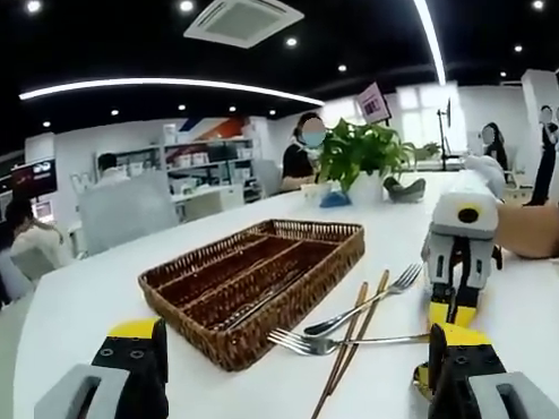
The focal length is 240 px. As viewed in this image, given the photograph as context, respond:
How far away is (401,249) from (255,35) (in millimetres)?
2678

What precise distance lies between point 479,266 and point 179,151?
4695 mm

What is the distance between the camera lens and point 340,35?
259.5 cm

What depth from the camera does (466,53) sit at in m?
2.490

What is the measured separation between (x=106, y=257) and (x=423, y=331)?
2.809 ft

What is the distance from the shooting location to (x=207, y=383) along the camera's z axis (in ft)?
0.578

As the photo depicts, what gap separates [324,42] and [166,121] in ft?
11.152

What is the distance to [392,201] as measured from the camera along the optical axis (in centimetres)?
82.3

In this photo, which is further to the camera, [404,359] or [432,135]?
[432,135]

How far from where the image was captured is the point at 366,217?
25.87 inches

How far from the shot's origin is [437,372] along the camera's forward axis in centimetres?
6.3

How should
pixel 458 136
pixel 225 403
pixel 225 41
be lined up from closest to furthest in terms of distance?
pixel 225 403 < pixel 225 41 < pixel 458 136

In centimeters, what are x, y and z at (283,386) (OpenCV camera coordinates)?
(0.0, 15.2, 16.5)

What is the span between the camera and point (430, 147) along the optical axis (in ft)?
10.576

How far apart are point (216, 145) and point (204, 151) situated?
0.277 m

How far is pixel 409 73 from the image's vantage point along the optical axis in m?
3.450

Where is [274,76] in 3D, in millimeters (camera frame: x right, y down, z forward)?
(-137, -2432, 3910)

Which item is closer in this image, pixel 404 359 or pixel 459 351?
pixel 459 351

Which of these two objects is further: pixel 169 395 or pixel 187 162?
pixel 187 162

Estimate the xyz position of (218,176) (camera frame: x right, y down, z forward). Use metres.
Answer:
(-1.134, -0.616, 4.342)

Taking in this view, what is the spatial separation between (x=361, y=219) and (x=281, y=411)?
58.2cm

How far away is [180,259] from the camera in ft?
1.338

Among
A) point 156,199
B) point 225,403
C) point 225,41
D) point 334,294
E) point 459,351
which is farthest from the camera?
point 225,41
